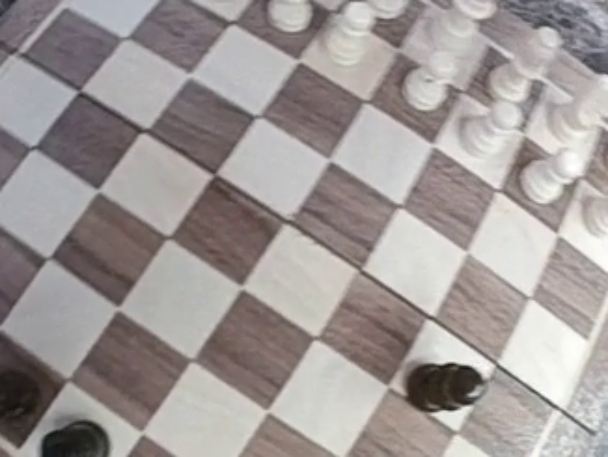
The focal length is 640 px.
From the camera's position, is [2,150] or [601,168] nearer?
[2,150]

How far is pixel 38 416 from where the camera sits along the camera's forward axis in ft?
0.639

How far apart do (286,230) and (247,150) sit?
33mm

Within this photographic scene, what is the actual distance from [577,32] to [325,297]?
0.206 m

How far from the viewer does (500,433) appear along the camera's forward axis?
0.718 ft

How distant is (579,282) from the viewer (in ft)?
0.787

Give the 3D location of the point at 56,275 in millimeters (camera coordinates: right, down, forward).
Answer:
(-85, 16, 208)

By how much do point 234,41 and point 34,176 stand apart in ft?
0.304

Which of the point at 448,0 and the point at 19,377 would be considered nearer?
the point at 19,377

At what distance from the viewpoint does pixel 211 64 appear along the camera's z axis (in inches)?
9.41

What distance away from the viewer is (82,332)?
0.672 feet

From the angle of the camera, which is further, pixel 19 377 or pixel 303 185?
pixel 303 185

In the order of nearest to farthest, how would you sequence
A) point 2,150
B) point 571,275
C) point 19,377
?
point 19,377, point 2,150, point 571,275

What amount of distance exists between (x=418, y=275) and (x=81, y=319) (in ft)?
0.393

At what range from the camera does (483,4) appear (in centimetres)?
22.5

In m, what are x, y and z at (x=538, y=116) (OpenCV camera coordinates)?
(0.100, -0.047, 0.258)

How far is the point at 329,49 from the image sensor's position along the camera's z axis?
0.245 metres

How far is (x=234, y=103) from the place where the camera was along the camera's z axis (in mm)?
236

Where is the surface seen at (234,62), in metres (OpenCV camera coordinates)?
(-0.026, -0.064, 0.241)

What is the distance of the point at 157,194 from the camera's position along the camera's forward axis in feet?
0.727

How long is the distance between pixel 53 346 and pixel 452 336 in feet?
0.459

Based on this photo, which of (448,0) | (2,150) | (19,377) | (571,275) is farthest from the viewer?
(448,0)

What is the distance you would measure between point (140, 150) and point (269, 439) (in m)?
0.111
